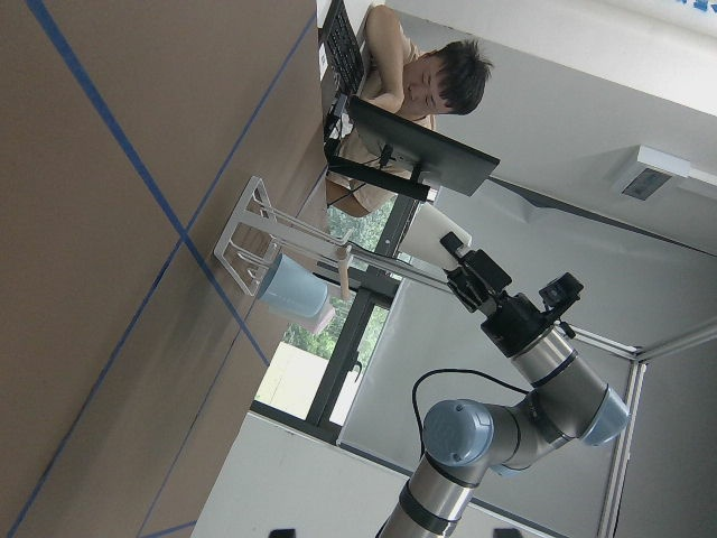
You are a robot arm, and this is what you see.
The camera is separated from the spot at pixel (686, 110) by 84.7 in.
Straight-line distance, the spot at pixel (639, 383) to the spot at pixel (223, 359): 41.7 in.
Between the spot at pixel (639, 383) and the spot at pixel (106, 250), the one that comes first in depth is the spot at pixel (106, 250).
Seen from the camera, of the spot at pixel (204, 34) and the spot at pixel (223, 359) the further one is the spot at pixel (223, 359).
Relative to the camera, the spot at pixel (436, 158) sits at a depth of 44.4 in.
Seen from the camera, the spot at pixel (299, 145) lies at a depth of 36.4 in.
